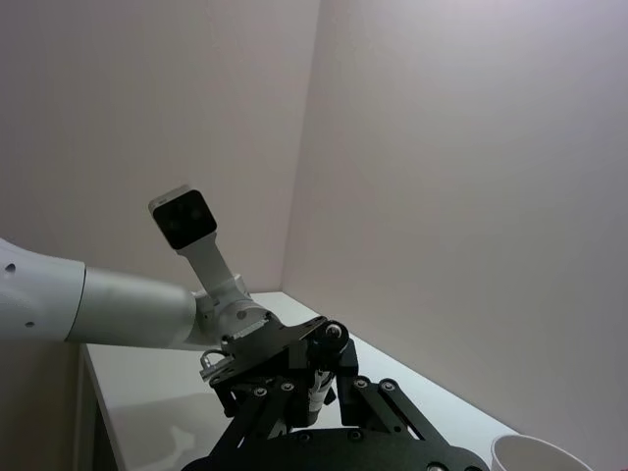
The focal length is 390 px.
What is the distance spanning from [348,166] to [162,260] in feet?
1.509

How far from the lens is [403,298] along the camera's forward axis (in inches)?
29.01

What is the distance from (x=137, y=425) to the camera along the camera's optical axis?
1.555ft

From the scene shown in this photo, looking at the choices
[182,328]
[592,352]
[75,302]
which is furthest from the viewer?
[592,352]

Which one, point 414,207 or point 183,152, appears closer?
point 414,207

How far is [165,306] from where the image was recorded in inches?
14.56

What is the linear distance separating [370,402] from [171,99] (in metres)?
0.777

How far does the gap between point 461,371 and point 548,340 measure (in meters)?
0.155

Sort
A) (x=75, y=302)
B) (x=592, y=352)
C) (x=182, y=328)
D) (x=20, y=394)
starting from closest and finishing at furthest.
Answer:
(x=75, y=302)
(x=182, y=328)
(x=592, y=352)
(x=20, y=394)

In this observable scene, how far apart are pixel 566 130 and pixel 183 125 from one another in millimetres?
679

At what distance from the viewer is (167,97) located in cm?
76.7

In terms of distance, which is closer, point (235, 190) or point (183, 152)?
point (183, 152)

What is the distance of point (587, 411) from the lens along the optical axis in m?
0.499

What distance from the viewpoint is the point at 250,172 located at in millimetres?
922

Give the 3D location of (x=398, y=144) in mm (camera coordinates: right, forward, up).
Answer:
(167, 744, 176)

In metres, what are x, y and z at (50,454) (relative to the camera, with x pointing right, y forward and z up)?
(-0.537, 0.788, -0.450)

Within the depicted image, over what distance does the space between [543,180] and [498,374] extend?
299 millimetres

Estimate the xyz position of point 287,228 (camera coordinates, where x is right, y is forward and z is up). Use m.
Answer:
(-0.064, 1.029, 0.021)

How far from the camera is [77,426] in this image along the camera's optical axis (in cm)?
77.6

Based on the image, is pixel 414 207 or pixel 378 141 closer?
pixel 414 207

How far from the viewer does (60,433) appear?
78.8 centimetres

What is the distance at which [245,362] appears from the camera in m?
0.266

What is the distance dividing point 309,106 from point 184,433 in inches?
30.18
